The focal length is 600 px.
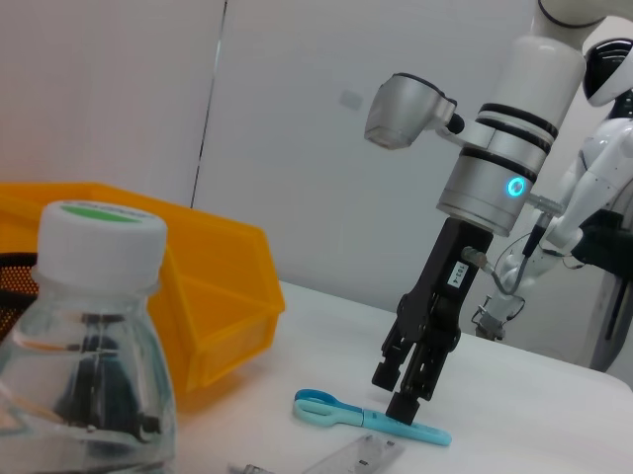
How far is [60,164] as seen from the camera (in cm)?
55.1

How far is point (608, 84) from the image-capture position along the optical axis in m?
1.876

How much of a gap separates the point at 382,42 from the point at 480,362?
1.361ft

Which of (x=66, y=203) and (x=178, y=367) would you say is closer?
(x=66, y=203)

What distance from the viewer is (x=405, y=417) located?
45.9 cm

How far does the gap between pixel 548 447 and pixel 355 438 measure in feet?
0.570

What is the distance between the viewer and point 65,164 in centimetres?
55.7

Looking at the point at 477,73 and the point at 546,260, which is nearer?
the point at 477,73

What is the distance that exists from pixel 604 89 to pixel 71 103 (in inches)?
70.17

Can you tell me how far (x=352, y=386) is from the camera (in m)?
0.531

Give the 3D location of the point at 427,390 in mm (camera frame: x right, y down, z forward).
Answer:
(89, 115, 458)

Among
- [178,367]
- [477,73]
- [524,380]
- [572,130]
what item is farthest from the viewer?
[572,130]

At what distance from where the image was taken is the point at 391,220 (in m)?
0.813

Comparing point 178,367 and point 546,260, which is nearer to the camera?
point 178,367

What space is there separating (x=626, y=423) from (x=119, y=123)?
1.927 feet

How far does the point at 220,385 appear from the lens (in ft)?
1.565

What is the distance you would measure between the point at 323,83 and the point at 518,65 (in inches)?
14.60

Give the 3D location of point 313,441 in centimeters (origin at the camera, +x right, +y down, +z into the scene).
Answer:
(0.2, 14.2, 42.3)

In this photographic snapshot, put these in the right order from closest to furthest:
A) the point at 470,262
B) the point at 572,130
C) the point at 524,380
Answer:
the point at 470,262 < the point at 524,380 < the point at 572,130

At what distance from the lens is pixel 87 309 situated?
0.152 meters

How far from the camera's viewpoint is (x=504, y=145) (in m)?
0.454

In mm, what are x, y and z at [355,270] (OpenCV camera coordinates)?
(63, 42, 832)

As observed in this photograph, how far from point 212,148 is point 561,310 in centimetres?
190.0
